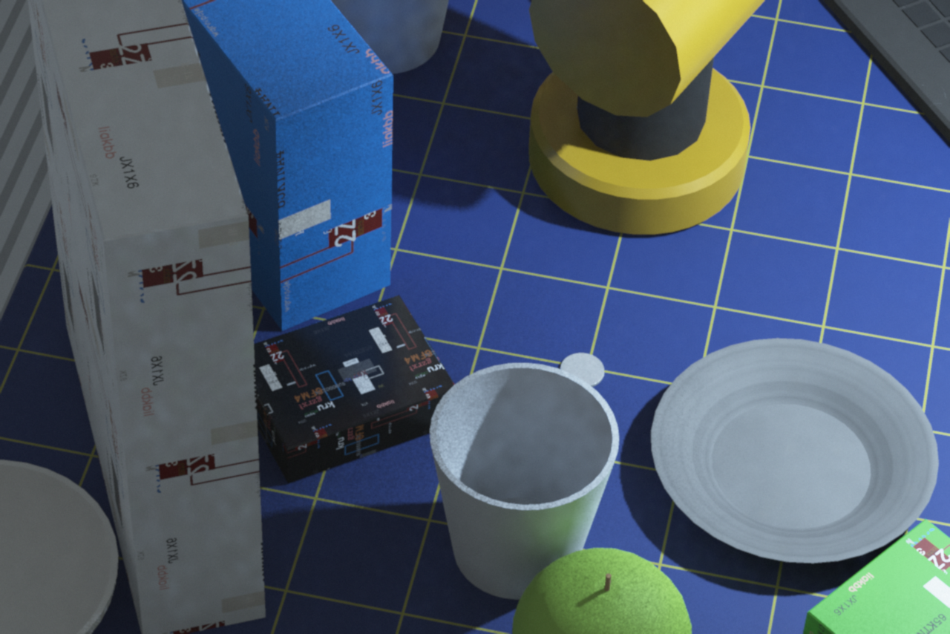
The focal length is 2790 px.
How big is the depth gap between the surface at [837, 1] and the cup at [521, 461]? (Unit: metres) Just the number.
0.25
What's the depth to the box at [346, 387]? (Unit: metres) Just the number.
1.38
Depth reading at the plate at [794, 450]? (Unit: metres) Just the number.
1.39
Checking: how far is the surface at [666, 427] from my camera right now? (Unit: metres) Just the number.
1.38
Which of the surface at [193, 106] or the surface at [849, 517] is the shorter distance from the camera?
surface at [193, 106]
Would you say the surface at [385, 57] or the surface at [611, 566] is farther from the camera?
surface at [385, 57]
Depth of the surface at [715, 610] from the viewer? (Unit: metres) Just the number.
1.33
